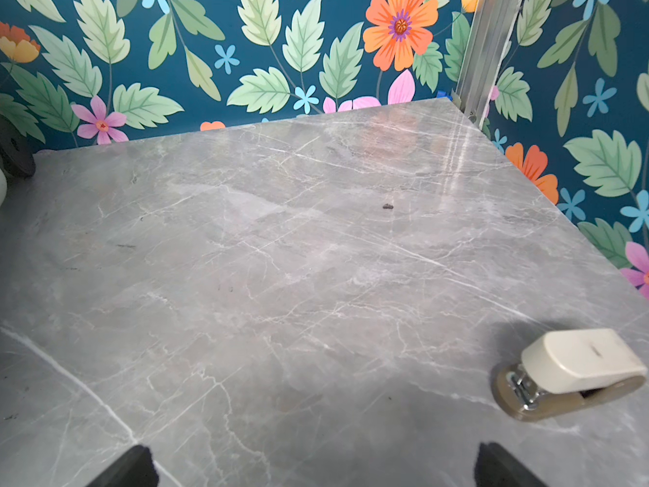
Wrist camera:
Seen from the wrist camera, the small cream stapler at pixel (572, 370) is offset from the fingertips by 4 inches to the right.
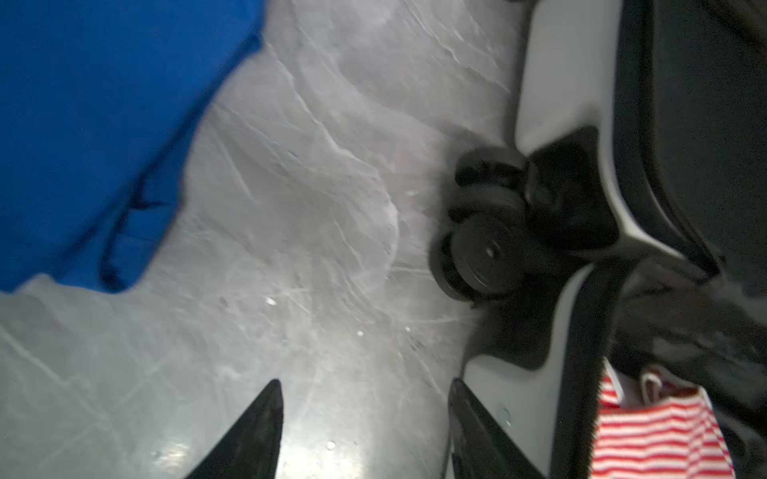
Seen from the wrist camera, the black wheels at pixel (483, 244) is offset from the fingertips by 3 inches to the right.
